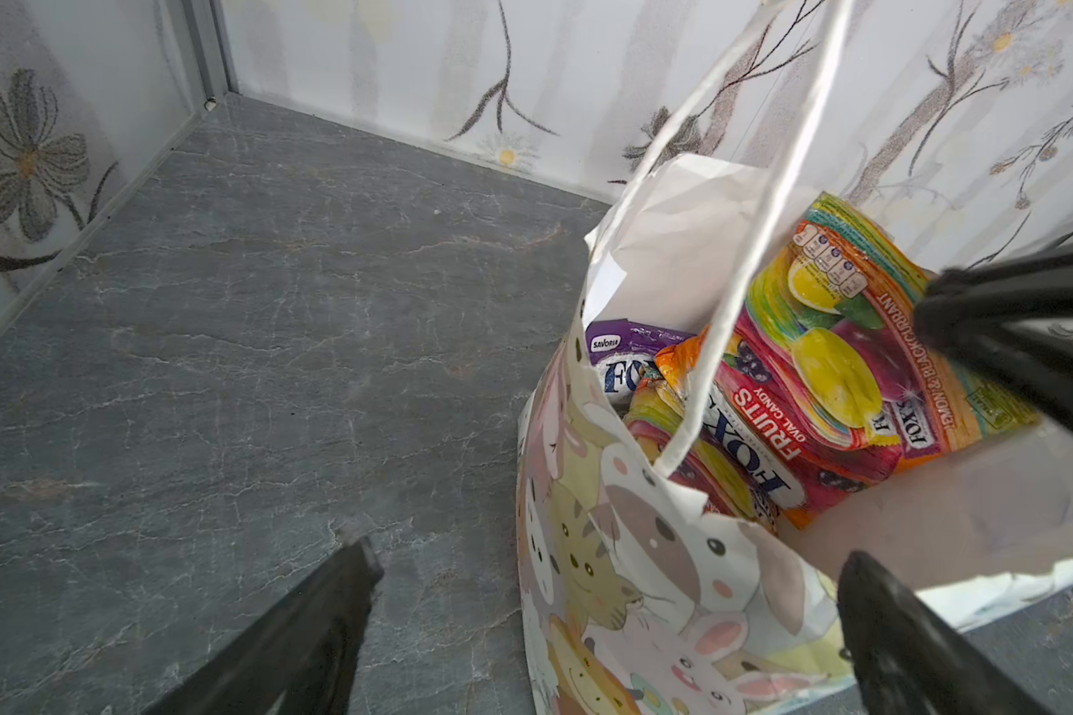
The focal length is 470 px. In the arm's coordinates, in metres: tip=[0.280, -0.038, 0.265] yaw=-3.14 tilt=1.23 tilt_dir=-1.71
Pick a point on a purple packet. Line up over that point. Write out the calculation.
Purple packet: pixel (623, 343)
Where the gripper would land: (437, 697)
Error right in the picture ≈ 0.060 m
Error up in the picture ≈ 0.150 m
Picture right, in the arm's axes = (cos(yaw), sin(yaw)) = (cos(-3.14), sin(-3.14)) = (-1.000, -0.002)
Picture up, in the arm's axes = (-sin(yaw), cos(yaw)) = (0.002, -1.000)
Move = error right · picture right + error up · picture up = 0.060 · (-1.000, -0.002) + 0.150 · (0.002, -1.000) = (-0.060, -0.150) m
Goal = tip + move = (0.280, -0.038) + (-0.060, -0.150) = (0.220, -0.188) m
Distance to move = √((-0.060)² + (-0.150)²) = 0.162 m
Lined up before moving (within 0.02 m)? 0.162 ≥ 0.02, so no
